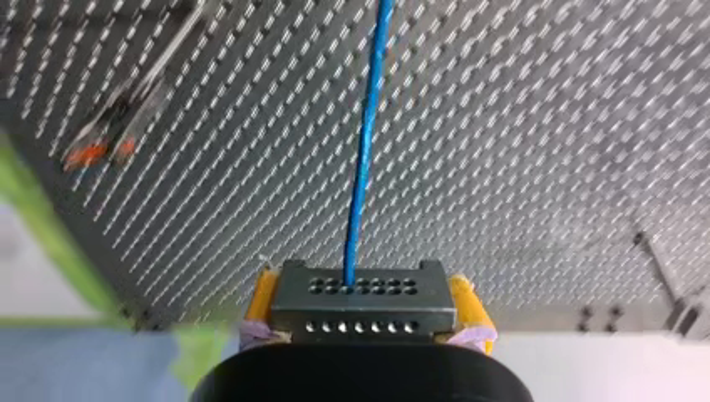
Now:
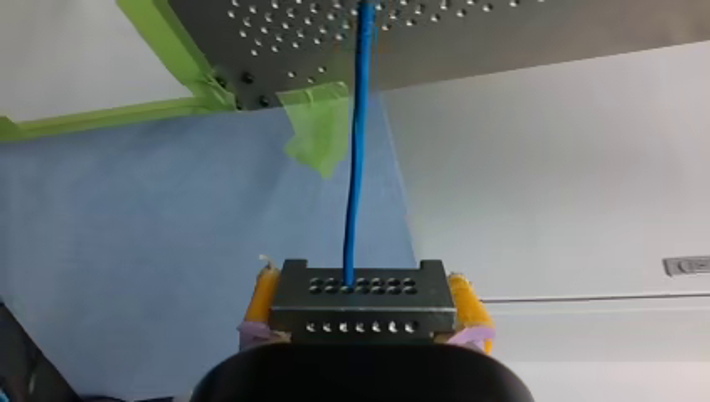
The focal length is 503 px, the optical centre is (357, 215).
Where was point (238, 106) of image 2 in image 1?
[136, 328]
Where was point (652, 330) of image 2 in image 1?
out of view
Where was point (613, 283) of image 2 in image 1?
out of view
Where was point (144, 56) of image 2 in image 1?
[62, 294]
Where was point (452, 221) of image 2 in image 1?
out of view
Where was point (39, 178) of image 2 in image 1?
out of view
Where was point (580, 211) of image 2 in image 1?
out of view
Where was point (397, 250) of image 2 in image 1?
out of view
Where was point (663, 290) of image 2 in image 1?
out of view
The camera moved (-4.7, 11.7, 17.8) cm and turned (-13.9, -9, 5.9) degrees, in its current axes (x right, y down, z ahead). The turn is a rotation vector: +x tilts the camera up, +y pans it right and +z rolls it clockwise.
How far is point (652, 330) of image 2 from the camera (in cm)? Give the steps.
Same point in image 1: out of view, so can't triangulate
Depth by eye: about 78.4 cm
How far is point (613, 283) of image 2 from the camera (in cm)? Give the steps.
Same point in image 1: out of view, so can't triangulate
Depth by eye: about 76.2 cm
